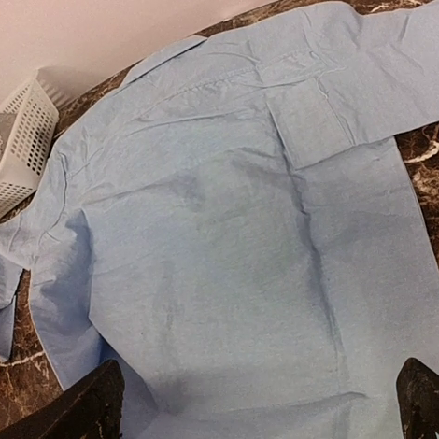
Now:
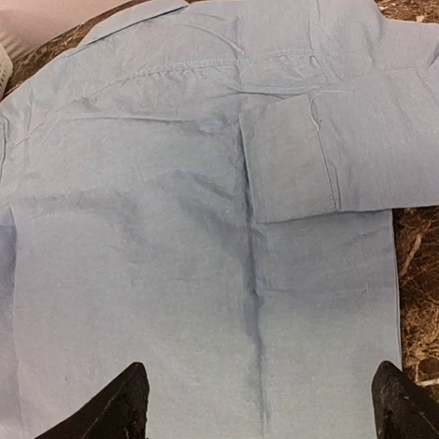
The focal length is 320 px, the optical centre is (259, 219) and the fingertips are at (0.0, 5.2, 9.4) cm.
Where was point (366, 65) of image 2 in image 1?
[353, 49]
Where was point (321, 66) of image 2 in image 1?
[320, 57]
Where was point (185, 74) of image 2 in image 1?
[217, 84]
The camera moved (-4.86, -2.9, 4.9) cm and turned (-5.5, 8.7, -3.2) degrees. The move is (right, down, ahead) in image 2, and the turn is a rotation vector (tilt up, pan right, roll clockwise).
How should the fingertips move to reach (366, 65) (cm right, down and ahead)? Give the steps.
In image 1: (353, 49)
Lens distortion: too large to triangulate
Depth ≈ 23.3 cm
Right of the camera ≈ 8.8 cm
Down from the camera ≈ -12.6 cm
Offset = (right, down, depth) − fingertips = (8.8, -12.6, 23.3) − (0.0, 5.2, 9.4) = (8.8, -17.8, 13.9) cm
Between the fingers? no
